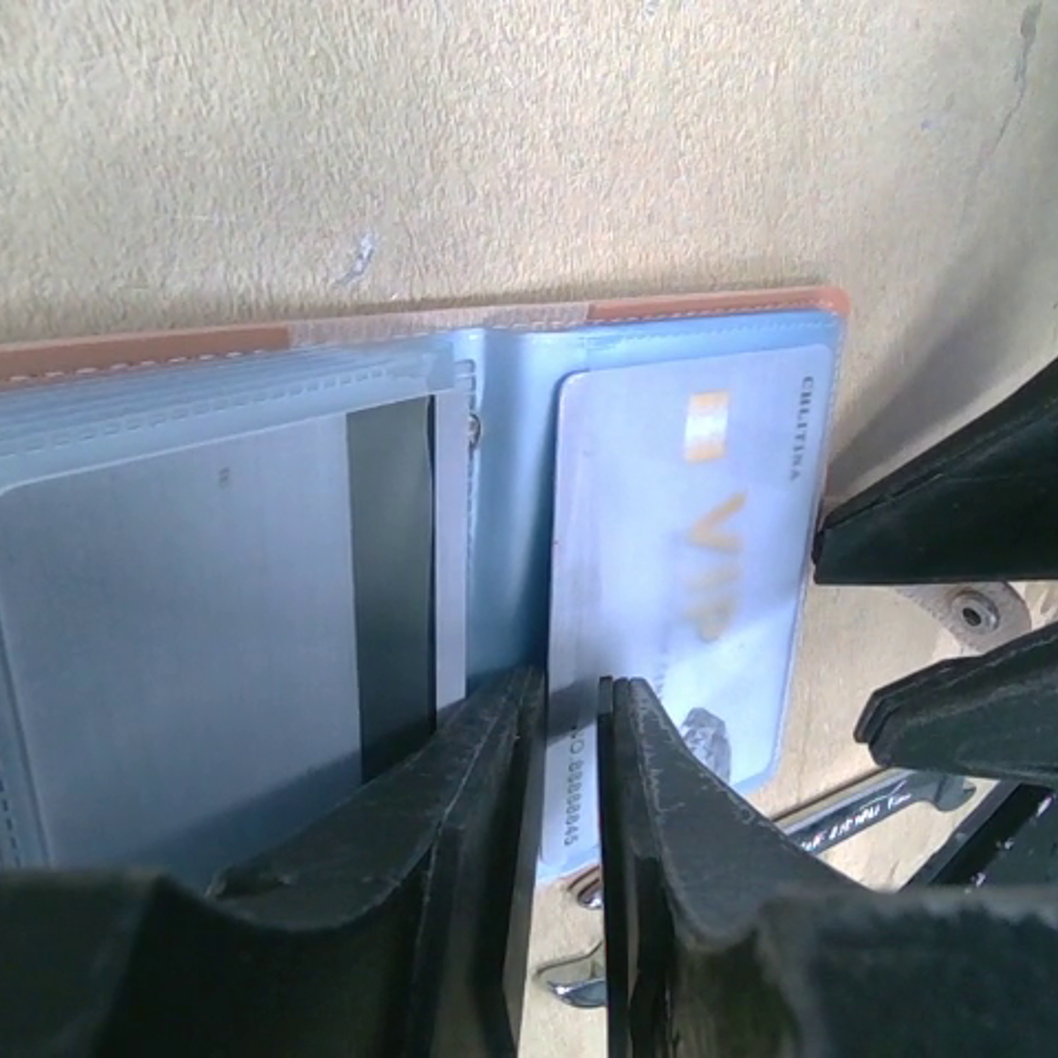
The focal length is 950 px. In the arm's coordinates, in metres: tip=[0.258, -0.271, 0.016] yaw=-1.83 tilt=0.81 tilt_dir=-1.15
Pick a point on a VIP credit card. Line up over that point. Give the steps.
VIP credit card: at (691, 435)
Going straight down, the gripper lands at: (568, 690)
Offset right in the image ~ 0.022 m
Offset up in the image ~ 0.039 m
Image right, in the arm's axes = (cos(yaw), sin(yaw)) = (cos(-1.83), sin(-1.83)) = (-0.256, -0.967)
Image up, in the arm's axes = (-sin(yaw), cos(yaw)) = (0.967, -0.256)
Move = offset right * image right + offset up * image up = 0.022 * (-0.256, -0.967) + 0.039 * (0.967, -0.256) = (0.032, -0.031) m
Target = tip + move = (0.258, -0.271) + (0.032, -0.031) = (0.290, -0.302) m
Length of the move = sqrt(0.032**2 + (-0.031)**2) = 0.045 m
Lined up to begin with (within 0.02 m)? 0.045 >= 0.02, so no
